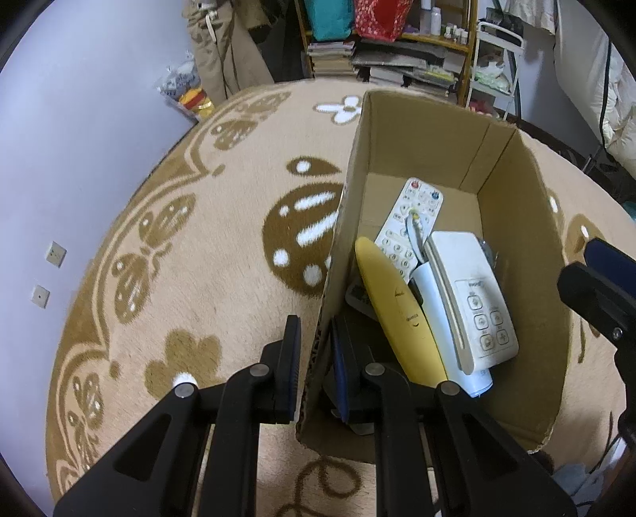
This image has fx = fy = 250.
<question>Is point (x=439, y=224) further away from the camera than the box located at (x=517, y=223)? (Y/N)</question>
<answer>Y</answer>
<question>What's the range from the camera to point (x=241, y=222) in centimetres?</question>
<answer>26.1 cm</answer>
<question>How far does the camera sit from point (x=211, y=242) in centimetres?</question>
<answer>25.6 cm</answer>
<question>Give me the depth of point (x=171, y=132). (in centimetres)</question>
<answer>93.4 cm</answer>
<question>Tell me the distance from the viewpoint to point (x=433, y=336). (in centimetres)</question>
<answer>15.3 cm</answer>
<question>Could you estimate how much farther point (x=163, y=212) is from the camera than point (x=410, y=422) in centimetres?</question>
<answer>25.0 cm</answer>
